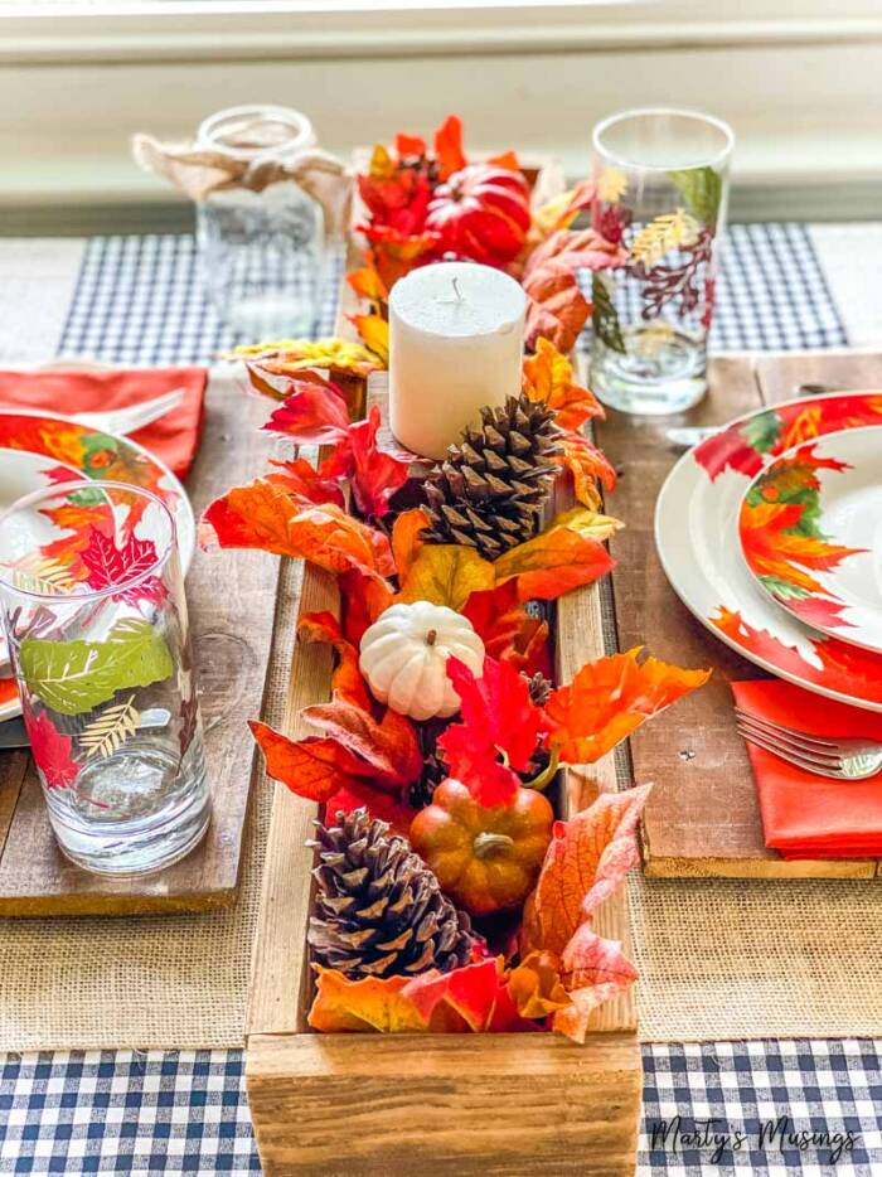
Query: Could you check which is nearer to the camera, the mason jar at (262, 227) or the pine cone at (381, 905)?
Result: the pine cone
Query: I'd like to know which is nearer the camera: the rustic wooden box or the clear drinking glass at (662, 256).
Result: the rustic wooden box
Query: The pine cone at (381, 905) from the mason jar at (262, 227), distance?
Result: 27.1 inches
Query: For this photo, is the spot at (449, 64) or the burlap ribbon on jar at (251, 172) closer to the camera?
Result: the burlap ribbon on jar at (251, 172)
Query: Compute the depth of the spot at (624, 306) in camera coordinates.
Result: 47.0 inches
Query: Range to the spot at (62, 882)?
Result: 37.4 inches
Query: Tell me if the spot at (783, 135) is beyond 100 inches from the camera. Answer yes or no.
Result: no
